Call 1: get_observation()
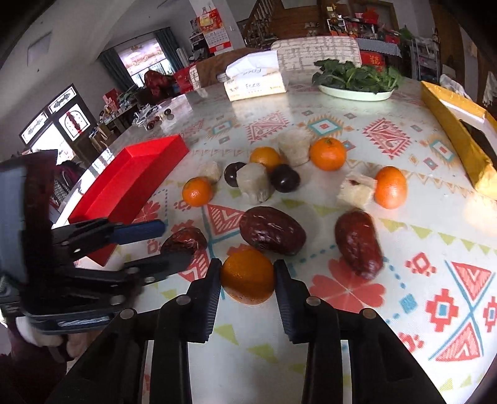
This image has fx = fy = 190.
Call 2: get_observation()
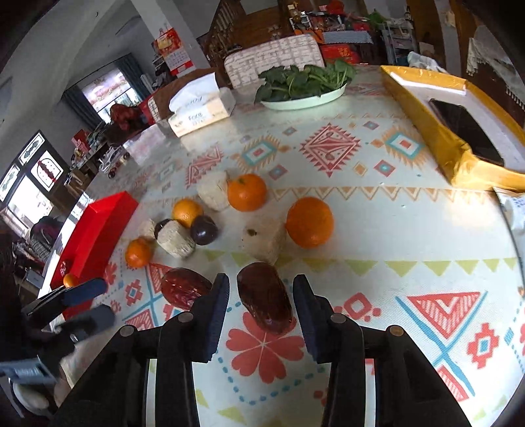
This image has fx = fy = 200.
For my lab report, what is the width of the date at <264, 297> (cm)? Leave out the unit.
2.6

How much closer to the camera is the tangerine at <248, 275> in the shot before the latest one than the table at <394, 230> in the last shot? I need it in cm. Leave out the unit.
2.5

